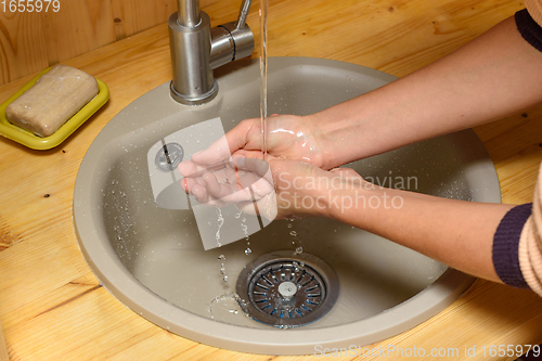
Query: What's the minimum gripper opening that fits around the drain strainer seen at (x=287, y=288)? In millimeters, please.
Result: 115
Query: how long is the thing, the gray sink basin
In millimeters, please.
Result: 467
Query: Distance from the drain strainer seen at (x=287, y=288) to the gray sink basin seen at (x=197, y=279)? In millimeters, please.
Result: 103
